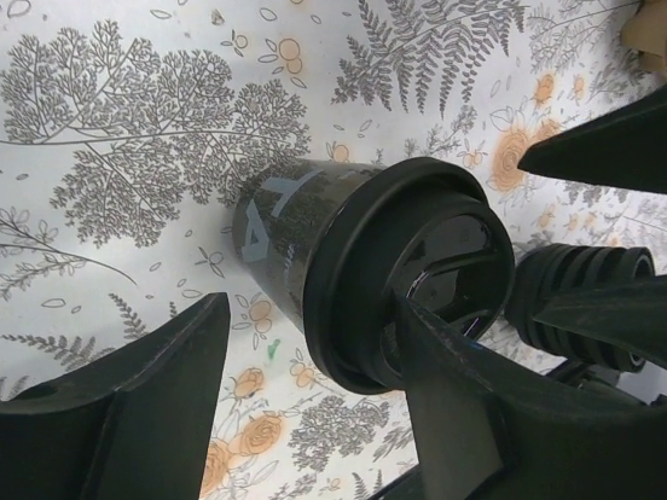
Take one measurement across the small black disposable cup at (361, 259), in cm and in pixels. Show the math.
True span: about 8.3 cm
Opposite edges: (283, 312), (476, 182)
Span in pixels = sqrt((476 - 283)^2 + (312 - 182)^2) = 233 px
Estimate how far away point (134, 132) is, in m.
0.20
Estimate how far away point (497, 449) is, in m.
0.07
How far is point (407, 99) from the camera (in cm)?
27.0
